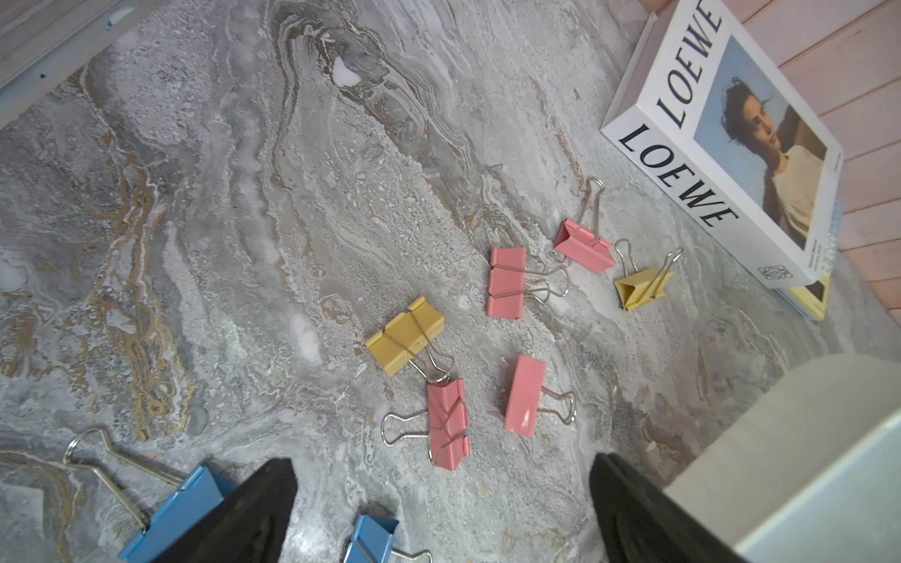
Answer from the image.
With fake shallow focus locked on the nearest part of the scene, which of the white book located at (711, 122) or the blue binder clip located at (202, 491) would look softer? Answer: the white book
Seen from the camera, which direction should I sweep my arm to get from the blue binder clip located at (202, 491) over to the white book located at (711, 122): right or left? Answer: right
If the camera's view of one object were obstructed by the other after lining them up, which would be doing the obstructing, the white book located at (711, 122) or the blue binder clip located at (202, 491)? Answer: the blue binder clip
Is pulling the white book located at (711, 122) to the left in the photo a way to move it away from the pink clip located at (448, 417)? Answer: no
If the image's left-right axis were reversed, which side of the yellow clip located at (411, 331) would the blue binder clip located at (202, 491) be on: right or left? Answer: right
